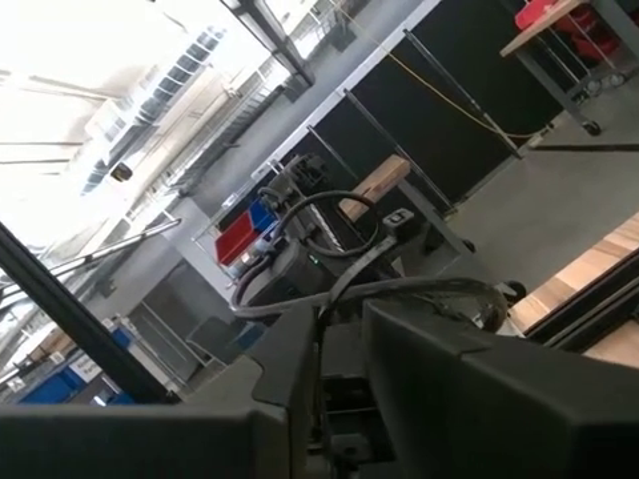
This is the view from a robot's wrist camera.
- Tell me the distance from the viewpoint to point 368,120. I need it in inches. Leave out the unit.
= 178
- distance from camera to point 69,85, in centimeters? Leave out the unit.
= 325
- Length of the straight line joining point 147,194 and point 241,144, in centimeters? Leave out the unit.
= 124
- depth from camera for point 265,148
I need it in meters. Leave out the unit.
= 4.82
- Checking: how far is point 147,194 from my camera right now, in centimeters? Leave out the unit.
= 485
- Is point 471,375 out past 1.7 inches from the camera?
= Yes.
